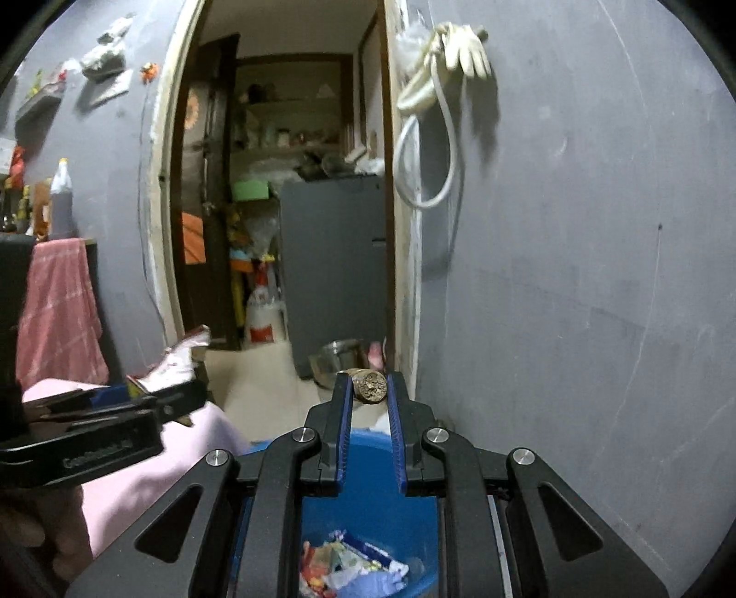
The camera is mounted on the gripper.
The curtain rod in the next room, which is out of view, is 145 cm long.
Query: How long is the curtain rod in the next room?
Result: The curtain rod is 145 cm long.
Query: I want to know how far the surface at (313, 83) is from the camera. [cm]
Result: 161.0 centimeters.
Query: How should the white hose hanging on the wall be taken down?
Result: Lift it gently, without yanking
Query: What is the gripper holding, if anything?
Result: A small, brownish, roundish object
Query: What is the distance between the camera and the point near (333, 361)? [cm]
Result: 99.5 centimeters.
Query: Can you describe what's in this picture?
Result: A black two-jaw gripper reaches over a blue bin with rubbish in it, beside a grey wall and a doorway leading to a room with shelves and a tall grey cabinet or fridge.
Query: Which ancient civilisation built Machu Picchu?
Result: The Inca
